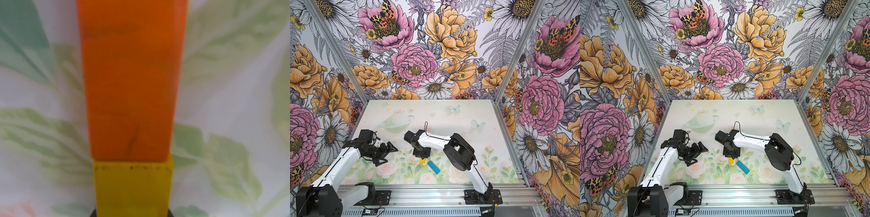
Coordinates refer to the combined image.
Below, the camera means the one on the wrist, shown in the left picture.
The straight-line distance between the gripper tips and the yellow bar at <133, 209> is 2.3 cm.
